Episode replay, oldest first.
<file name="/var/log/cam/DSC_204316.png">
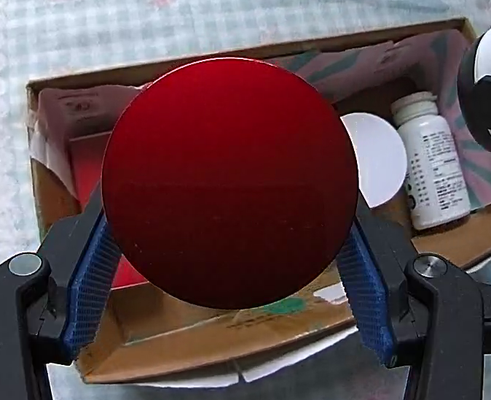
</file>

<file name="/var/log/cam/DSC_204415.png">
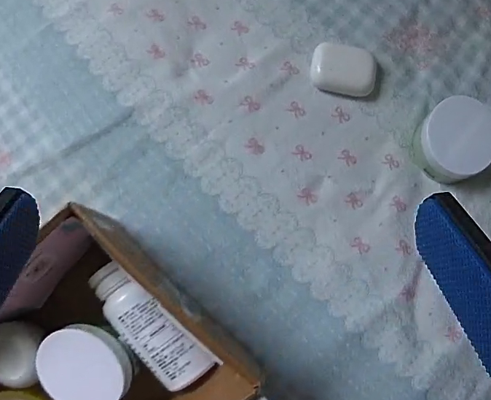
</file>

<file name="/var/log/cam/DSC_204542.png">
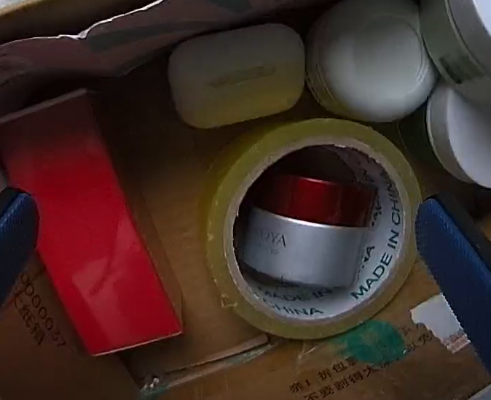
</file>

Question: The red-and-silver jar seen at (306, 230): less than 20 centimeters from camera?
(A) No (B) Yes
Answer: B

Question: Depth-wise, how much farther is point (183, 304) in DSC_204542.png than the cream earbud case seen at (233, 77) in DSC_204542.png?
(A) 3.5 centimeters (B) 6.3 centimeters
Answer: A

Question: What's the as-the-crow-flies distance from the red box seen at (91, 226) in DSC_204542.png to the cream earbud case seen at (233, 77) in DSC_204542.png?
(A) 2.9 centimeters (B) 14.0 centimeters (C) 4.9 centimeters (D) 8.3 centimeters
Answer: D

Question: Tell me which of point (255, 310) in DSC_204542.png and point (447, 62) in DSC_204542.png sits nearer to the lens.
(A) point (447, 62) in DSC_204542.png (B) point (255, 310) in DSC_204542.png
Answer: A

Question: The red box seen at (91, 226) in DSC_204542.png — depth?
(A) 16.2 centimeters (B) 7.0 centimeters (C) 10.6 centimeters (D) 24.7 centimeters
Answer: A

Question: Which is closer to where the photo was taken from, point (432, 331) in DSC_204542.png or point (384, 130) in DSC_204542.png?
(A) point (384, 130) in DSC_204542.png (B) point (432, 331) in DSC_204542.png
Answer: B

